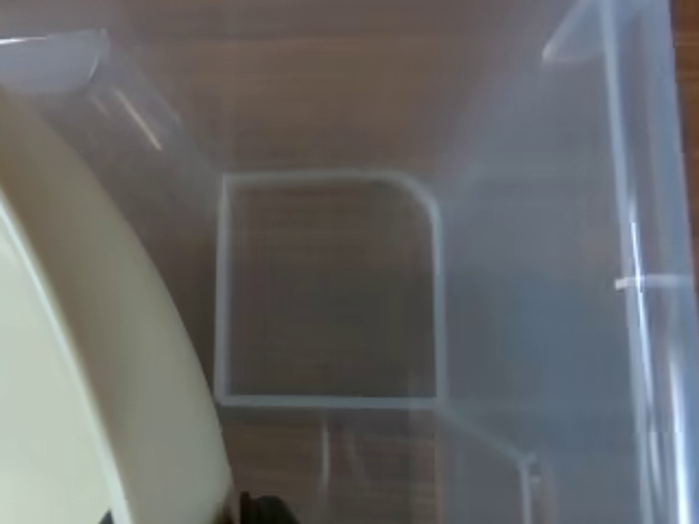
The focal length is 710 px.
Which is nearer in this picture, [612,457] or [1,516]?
[1,516]

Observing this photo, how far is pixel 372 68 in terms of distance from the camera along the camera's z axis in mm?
243

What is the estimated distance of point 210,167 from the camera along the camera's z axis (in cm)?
23.8

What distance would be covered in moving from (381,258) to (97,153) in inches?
4.17

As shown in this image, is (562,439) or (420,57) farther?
(420,57)

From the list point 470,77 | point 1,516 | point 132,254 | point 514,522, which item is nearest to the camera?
point 132,254

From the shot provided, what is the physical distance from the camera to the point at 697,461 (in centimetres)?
22.0

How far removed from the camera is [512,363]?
0.742 ft

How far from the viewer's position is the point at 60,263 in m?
0.070

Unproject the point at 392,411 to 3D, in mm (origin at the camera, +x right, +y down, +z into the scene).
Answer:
(12, 46, 224)

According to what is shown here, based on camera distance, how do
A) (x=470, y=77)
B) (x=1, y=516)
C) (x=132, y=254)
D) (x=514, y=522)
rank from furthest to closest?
(x=470, y=77)
(x=514, y=522)
(x=1, y=516)
(x=132, y=254)

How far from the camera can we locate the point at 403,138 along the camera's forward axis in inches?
9.39

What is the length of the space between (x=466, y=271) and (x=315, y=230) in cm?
4.9

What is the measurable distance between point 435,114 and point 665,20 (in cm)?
7.5

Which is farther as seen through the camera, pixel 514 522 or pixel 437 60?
pixel 437 60

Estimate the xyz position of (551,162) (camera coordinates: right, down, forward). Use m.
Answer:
(0.061, -0.031, 0.236)

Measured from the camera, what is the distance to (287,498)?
0.722 feet

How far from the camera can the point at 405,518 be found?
0.718ft

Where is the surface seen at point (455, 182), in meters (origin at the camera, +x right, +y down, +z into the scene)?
(0.032, -0.025, 0.236)

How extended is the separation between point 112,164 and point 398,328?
113mm

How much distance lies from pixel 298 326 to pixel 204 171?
0.062 m

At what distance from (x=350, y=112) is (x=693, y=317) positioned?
0.391 ft

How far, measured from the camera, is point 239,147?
0.239 m
